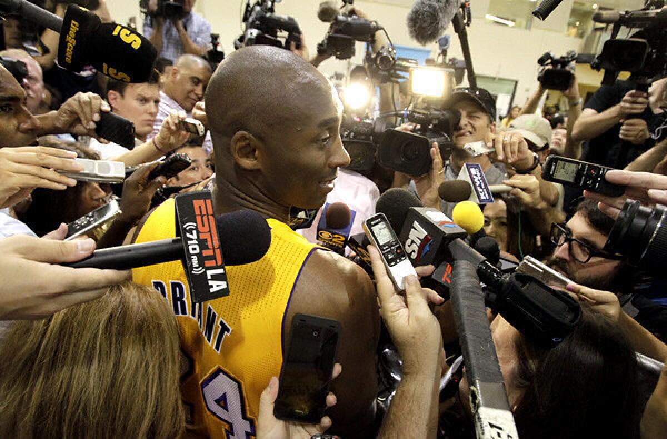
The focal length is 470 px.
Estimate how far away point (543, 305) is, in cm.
55.3
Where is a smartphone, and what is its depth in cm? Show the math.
Pixel: (307, 369)
Endpoints: (296, 421), (319, 317)
Span in the image = sqrt((319 - 296)^2 + (421 - 317)^2) = 107 px
Real span: about 13.3 cm
Distance from the camera = focal length * real span / span in the image = 470 * 13.3 / 107 = 58.4 cm
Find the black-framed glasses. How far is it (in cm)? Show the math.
Pixel: (577, 245)
Endpoints: (551, 232), (621, 259)
Span in the image = sqrt((621 - 551)^2 + (259 - 232)^2) = 75 px
Real span: about 16.1 cm
Distance from the camera = focal length * real span / span in the image = 470 * 16.1 / 75 = 100.9 cm
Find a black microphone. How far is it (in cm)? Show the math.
Pixel: (233, 246)
Endpoints: (63, 264), (269, 232)
Span in the image = sqrt((269 - 63)^2 + (264 - 232)^2) = 208 px
Real span: about 22.5 cm
Distance from the camera = focal length * real span / span in the image = 470 * 22.5 / 208 = 50.8 cm
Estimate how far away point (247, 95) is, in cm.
64.4
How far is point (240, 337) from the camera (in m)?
0.59
